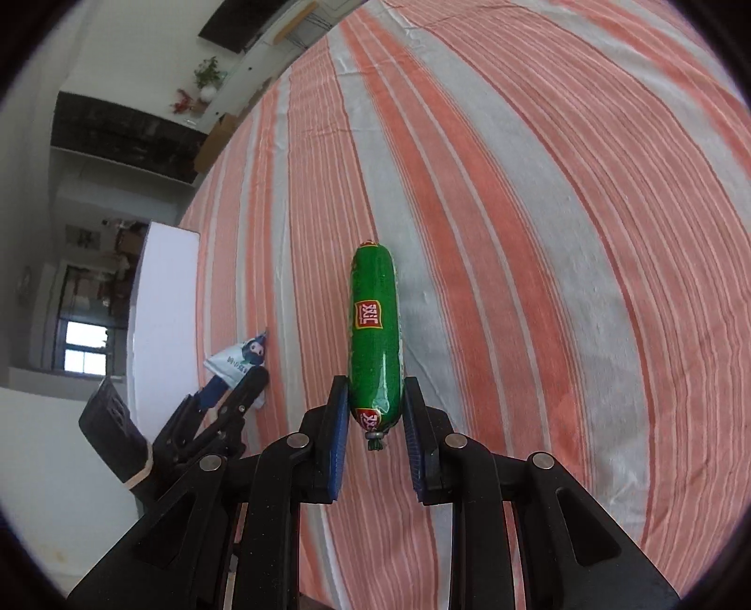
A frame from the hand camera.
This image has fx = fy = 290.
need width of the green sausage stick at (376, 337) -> 0.020 m
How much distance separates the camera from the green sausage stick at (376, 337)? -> 0.114 m
